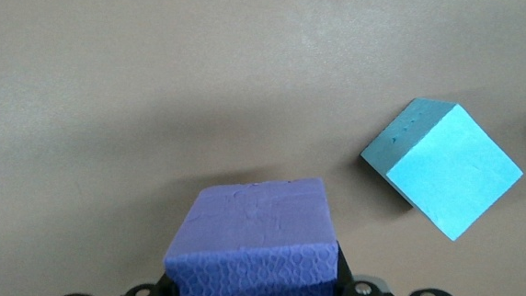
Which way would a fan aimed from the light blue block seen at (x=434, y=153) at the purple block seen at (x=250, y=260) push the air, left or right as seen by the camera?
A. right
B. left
B
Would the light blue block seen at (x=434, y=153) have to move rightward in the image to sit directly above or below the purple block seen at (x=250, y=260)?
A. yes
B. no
B
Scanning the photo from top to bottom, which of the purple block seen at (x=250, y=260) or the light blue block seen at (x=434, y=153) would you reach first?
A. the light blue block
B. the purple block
A
